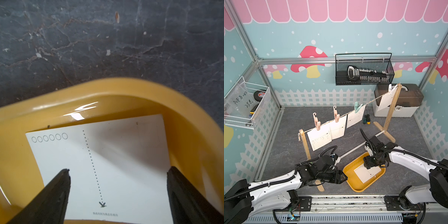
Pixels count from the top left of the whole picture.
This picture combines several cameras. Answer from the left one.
> For this image, determine the depth of the loose postcard at column 114, row 154. No need to be exact.
Approximately 5 in.
